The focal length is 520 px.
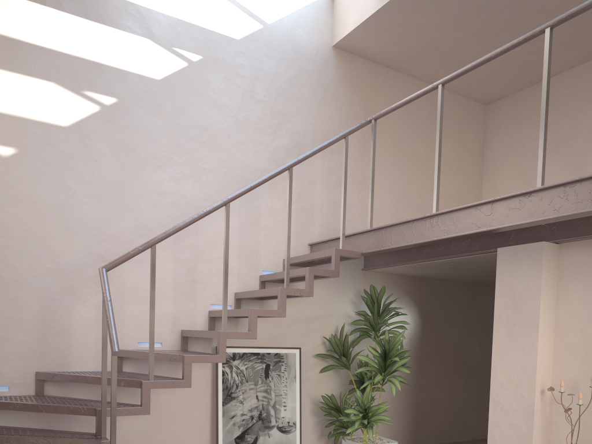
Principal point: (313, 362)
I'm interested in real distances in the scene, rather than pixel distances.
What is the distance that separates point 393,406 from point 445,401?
0.84m

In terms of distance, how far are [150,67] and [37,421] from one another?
3079 millimetres

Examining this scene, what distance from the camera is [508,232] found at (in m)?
4.16

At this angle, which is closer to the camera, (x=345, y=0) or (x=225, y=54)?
(x=225, y=54)

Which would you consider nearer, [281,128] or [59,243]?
[59,243]

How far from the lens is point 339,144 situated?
5486 millimetres

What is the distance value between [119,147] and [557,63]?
457cm

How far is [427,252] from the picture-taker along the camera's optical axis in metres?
4.92

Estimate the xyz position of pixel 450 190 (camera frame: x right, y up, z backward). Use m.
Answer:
(1.66, 2.09, -6.37)

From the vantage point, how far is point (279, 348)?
513 centimetres

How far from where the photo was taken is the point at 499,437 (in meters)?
4.03

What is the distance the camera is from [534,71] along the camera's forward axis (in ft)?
18.8

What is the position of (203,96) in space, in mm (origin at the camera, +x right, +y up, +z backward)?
(-990, 2379, -4691)

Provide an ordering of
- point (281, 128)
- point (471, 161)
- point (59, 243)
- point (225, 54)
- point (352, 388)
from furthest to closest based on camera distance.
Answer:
1. point (471, 161)
2. point (352, 388)
3. point (281, 128)
4. point (225, 54)
5. point (59, 243)

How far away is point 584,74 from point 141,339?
5281mm

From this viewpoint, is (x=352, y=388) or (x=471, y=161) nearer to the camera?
(x=352, y=388)

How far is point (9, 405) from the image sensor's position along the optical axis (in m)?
3.69

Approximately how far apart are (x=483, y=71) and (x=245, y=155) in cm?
292

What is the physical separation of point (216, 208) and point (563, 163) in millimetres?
4046

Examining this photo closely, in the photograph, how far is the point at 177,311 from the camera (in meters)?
4.69

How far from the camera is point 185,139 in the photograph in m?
4.63

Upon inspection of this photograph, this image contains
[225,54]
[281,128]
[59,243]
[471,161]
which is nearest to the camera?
[59,243]

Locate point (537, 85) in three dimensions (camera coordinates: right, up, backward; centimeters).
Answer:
(256, 316, -599)
